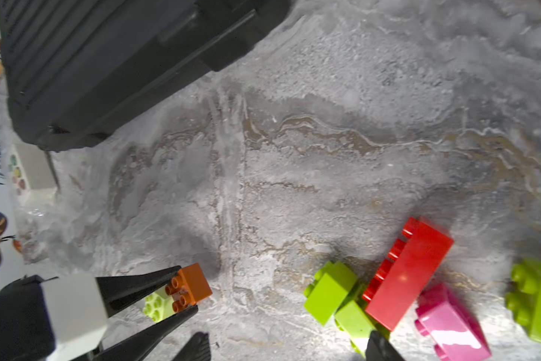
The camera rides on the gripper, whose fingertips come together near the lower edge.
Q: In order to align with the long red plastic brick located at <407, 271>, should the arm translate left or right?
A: right
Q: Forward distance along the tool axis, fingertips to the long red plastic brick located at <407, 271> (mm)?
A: 52 millimeters
